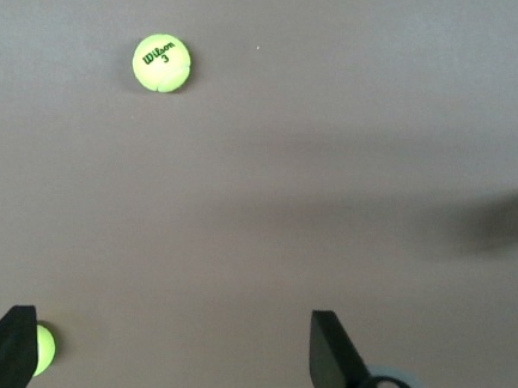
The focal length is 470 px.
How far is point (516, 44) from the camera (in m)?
0.597
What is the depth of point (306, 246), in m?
0.635
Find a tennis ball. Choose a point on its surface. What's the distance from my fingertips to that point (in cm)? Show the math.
Where the fingertips would meet: at (174, 336), depth ≈ 16.4 cm
Tennis ball: at (160, 56), depth ≈ 53.0 cm
Forward = object depth - fingertip depth = 53.0 - 16.4 = 36.6 cm
Right of the fingertips ≈ -3.8 cm
Down from the fingertips ≈ -18.1 cm
Total distance = sqrt(forward^2 + right^2 + down^2) = sqrt(36.6^2 + (-3.8)^2 + (-18.1)^2) = 41.0 cm
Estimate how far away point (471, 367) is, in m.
0.671
